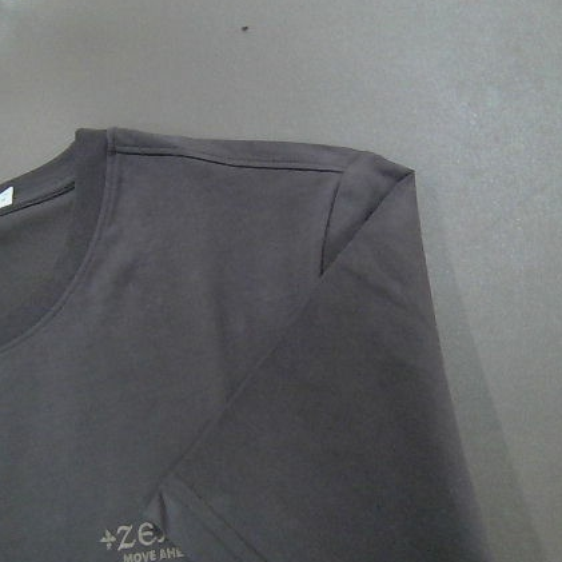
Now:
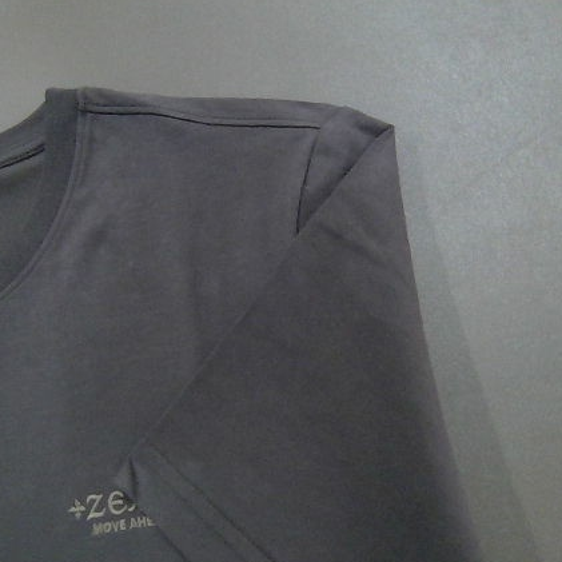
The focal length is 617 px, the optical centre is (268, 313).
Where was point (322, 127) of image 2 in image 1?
[344, 171]
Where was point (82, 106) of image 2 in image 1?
[111, 146]
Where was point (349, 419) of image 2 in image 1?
[372, 456]
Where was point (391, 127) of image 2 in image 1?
[412, 172]
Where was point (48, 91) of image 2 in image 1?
[79, 131]
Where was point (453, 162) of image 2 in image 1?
[471, 206]
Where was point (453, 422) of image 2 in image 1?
[473, 460]
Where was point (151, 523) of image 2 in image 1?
[180, 555]
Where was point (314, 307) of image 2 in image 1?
[338, 346]
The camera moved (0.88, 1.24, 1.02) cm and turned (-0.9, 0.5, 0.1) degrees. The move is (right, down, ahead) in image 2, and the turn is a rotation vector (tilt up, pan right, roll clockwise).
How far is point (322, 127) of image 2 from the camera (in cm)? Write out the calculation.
Match in image 1: (344, 171)
Lens distortion: small
Corrected for the turn = (344, 171) rotated by (0.9, -0.5, -0.1) degrees = (339, 161)
Shift in y = 161 − 127 = 34 px
Pixels from centre = 161 − 313 = -152 px
Depth = (focal length × move down − pixels from centre × move ahead) / shift = (617 × 1.24 − (-152) × 1.02) / 34 = (765.08 − (-155.04)) / 34 = 920.12 / 34 = 27.1 cm
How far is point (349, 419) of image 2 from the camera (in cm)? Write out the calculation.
Match in image 1: (372, 456)
Lens distortion: small
Corrected for the turn = (372, 456) rotated by (0.9, -0.5, -0.1) degrees = (366, 445)
Shift in y = 445 − 419 = 26 px
Pixels from centre = 445 − 313 = 132 px
Depth = (focal length × move down − pixels from centre × move ahead) / shift = (617 × 1.24 − 132 × 1.02) / 26 = (765.08 − 134.64) / 26 = 630.44 / 26 = 24.2 cm
